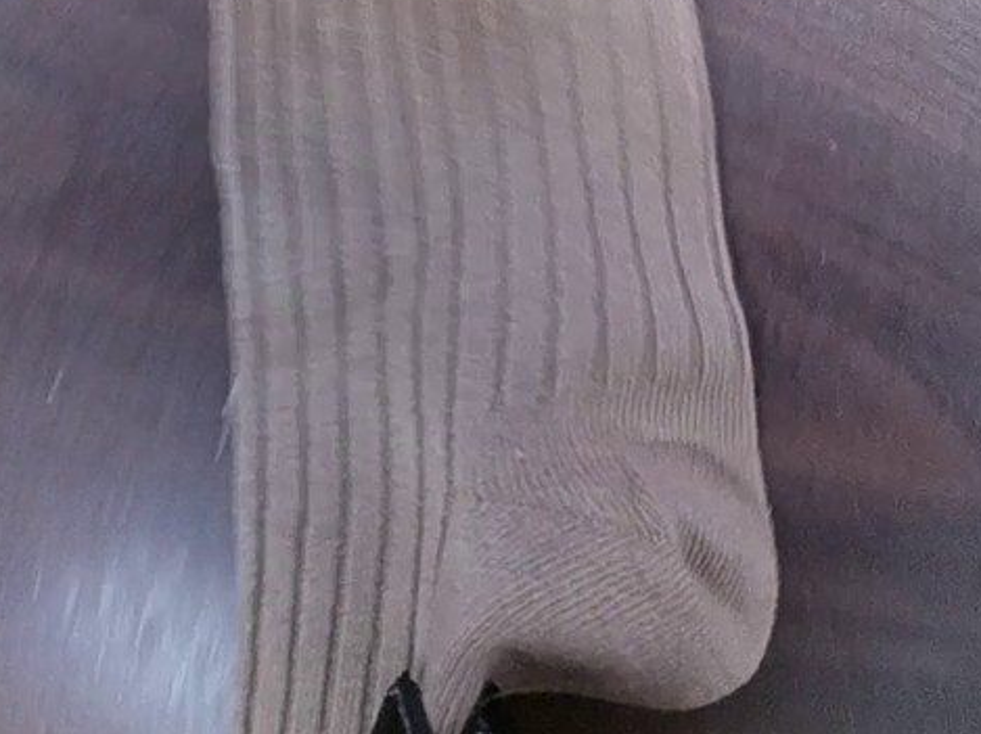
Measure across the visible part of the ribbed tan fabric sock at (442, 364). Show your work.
Real size ≈ 8.0 cm
Opposite edges: (235, 367), (747, 360)
Size in the image = √((747 - 235)² + (367 - 360)²) = 512 px
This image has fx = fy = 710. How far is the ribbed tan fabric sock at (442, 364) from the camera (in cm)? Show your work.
Distance = focal length · real size / size in the image = 710 · 8.0 / 512 = 11.1 cm
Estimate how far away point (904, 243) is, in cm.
10.2
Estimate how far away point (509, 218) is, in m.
0.108
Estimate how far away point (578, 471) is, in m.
0.099
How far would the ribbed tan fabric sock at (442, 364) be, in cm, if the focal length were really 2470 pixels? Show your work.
Distance = focal length · real size / size in the image = 2470 · 8.0 / 512 = 38.6 cm
